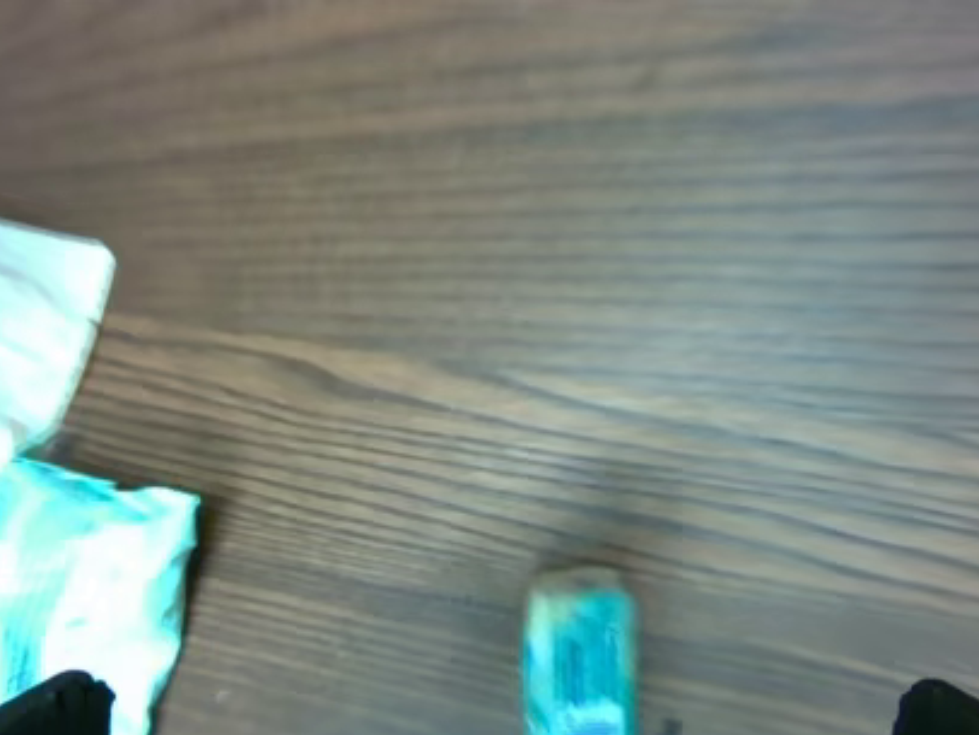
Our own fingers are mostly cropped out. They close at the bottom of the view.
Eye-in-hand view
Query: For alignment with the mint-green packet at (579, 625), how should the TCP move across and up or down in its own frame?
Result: 0.014 m right, 0.049 m down.
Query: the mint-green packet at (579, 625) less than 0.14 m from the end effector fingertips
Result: Yes.
